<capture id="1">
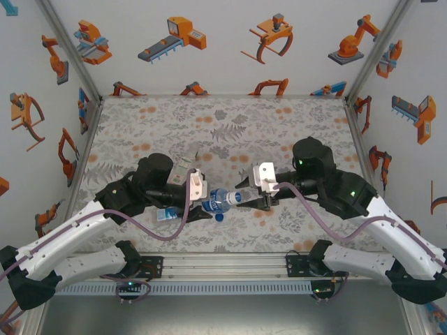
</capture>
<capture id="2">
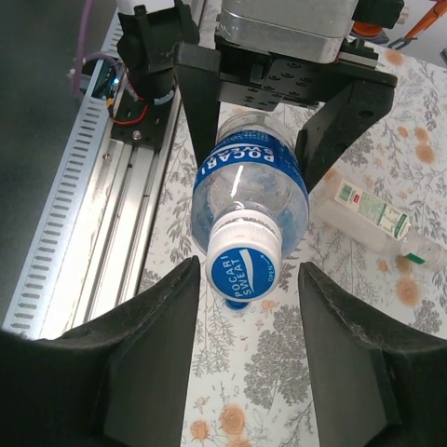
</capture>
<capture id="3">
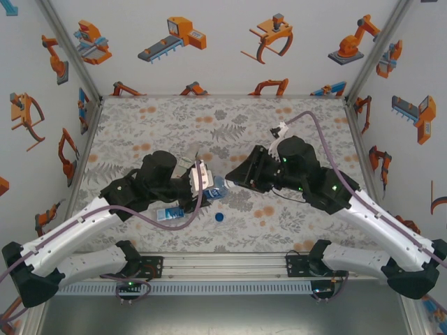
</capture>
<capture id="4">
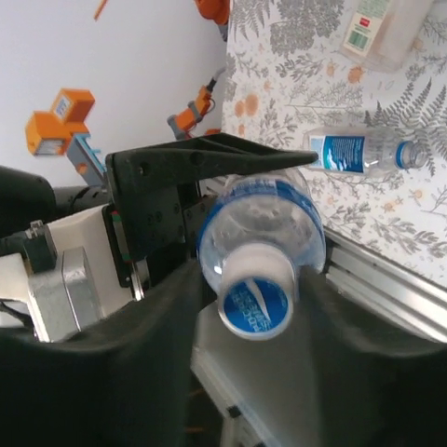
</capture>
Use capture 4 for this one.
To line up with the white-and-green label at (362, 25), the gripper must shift right.
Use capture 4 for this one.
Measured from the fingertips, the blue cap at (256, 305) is 1.9 centimetres away.
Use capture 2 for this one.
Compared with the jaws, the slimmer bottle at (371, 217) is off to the right.
